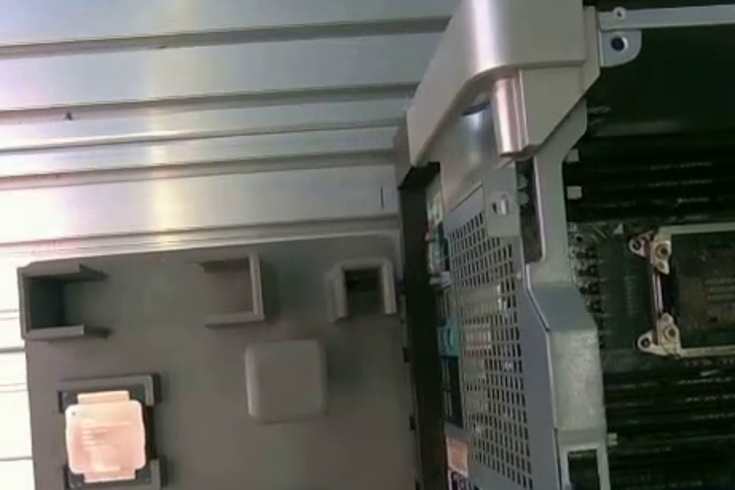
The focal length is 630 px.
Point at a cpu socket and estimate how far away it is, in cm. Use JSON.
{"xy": [726, 281], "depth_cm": 35.9}
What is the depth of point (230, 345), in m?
0.365
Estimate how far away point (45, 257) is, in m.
0.372
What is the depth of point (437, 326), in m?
0.355
